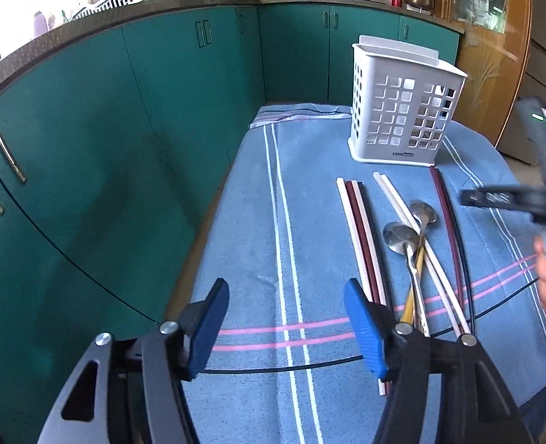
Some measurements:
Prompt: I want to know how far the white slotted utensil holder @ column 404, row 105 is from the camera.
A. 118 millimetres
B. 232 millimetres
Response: B

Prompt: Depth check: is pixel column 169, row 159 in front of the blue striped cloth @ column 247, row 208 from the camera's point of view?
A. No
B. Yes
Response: A

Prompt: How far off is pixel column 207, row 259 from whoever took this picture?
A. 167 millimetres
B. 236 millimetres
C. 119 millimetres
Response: B

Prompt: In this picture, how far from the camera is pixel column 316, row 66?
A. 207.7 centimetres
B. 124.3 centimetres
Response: B

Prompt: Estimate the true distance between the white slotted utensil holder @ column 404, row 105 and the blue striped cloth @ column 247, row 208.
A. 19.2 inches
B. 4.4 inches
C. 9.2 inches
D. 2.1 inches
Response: C

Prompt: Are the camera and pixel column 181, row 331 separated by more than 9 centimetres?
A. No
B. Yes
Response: A

